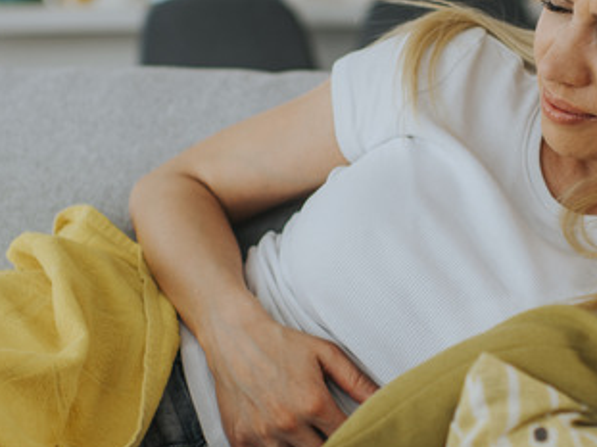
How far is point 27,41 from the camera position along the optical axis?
4.02 m

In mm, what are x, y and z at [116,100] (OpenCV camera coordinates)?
(-226, -154, 1523)

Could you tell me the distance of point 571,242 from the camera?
1.11 m

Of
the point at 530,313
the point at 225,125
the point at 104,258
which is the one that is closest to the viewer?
the point at 530,313

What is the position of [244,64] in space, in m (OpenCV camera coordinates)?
(-0.12, -0.36, 2.72)

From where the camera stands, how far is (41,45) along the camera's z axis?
13.2 ft

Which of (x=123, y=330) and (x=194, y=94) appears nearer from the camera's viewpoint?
(x=123, y=330)

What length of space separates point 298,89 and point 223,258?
0.34m

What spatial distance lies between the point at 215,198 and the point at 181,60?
1384 mm

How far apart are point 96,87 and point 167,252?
1.20ft

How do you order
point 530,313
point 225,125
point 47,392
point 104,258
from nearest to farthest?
point 530,313, point 47,392, point 104,258, point 225,125

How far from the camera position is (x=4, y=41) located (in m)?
4.05

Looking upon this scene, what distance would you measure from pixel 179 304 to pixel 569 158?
431mm

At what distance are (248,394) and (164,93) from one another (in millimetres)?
528

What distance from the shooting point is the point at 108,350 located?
3.84ft

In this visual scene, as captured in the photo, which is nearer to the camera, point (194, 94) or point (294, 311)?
point (294, 311)

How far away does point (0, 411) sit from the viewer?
981mm

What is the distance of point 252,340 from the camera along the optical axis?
1.15m

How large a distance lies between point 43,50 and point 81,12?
0.34m

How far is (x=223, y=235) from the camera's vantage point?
1.29m

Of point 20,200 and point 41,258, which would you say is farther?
point 20,200

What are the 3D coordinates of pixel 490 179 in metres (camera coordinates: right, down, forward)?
(0.19, -0.04, 1.16)

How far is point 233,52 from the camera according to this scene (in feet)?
8.94
